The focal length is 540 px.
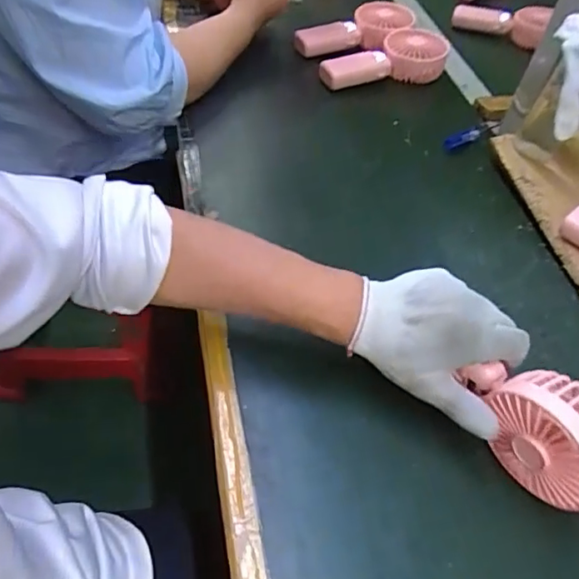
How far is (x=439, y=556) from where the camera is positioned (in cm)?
35.3

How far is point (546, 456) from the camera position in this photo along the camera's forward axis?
13.51 inches

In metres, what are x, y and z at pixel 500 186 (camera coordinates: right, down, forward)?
(0.238, -0.117, 0.609)

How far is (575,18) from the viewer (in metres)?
0.521

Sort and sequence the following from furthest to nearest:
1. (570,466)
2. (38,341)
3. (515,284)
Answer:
1. (38,341)
2. (515,284)
3. (570,466)

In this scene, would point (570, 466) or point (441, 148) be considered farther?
point (441, 148)

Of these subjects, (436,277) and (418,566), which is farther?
(436,277)

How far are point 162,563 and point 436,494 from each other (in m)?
0.403

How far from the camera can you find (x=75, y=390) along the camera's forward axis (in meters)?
1.080

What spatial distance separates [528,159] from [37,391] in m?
0.962

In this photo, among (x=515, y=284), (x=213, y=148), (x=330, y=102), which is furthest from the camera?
(x=330, y=102)

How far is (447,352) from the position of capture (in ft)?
1.252

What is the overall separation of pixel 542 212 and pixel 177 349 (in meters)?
0.700

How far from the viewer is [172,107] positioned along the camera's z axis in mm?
609

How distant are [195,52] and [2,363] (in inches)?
27.38

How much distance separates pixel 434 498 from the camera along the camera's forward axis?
1.241ft

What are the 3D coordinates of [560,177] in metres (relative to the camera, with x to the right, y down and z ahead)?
(0.311, -0.128, 0.619)

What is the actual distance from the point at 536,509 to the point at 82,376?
0.905 metres

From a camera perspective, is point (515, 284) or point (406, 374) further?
point (515, 284)

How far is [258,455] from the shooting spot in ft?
1.267

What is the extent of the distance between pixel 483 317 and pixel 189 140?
37.8 cm

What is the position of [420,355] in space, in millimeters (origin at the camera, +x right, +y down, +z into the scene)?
(93, 47, 384)

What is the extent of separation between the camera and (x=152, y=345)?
3.371ft
